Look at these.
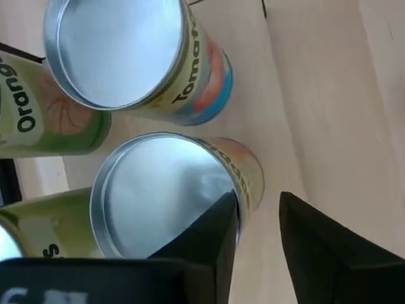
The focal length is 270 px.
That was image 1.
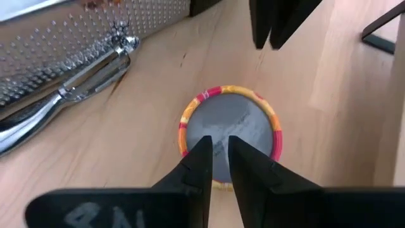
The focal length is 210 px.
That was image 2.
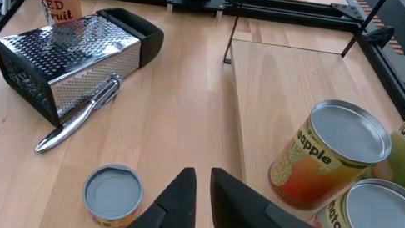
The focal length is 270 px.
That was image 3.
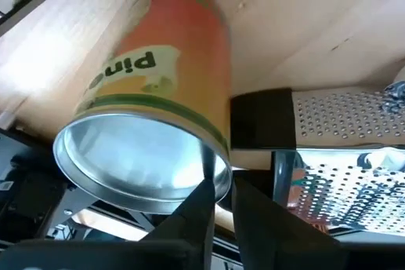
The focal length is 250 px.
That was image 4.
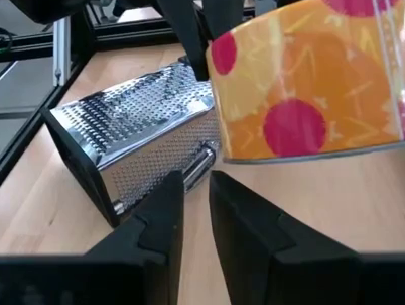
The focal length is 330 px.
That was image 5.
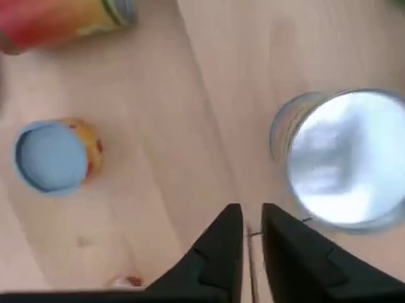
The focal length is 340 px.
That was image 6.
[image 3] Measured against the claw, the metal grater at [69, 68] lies left.
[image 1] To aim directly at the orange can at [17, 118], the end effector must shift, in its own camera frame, up.
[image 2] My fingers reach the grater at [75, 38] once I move 8.3 centimeters to the left, 5.5 centimeters up and 2.9 centimeters forward.
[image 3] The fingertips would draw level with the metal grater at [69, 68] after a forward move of 25.8 centimeters.
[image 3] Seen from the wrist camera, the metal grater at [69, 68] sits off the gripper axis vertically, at 1.9 centimeters up.
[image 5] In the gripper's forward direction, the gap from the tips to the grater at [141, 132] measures 17.3 centimeters.
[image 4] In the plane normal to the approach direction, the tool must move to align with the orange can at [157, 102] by 2.4 centimeters to the left and 3.9 centimeters up.
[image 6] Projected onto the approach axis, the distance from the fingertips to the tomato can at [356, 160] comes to 5.1 centimeters.
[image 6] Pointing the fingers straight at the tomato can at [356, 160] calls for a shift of 5.3 centimeters to the right and 0.4 centimeters up.
